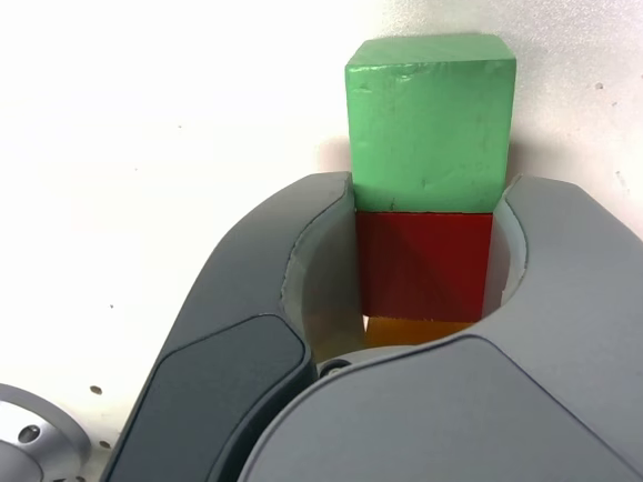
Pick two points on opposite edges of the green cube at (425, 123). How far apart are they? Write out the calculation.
True size ≈ 3.8 cm
Edge pixels: (349, 123), (510, 123)
Size in pixels = 510 - 349 = 161 px
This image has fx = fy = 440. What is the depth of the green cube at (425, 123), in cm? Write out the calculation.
Distance = focal length · true size / size in pixels = 440 · 3.8 / 161 = 10.4 cm
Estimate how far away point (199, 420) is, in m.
0.06
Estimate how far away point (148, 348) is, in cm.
25.8
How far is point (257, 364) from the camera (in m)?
0.07
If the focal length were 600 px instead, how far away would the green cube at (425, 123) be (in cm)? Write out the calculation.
Distance = focal length · true size / size in pixels = 600 · 3.8 / 161 = 14.2 cm
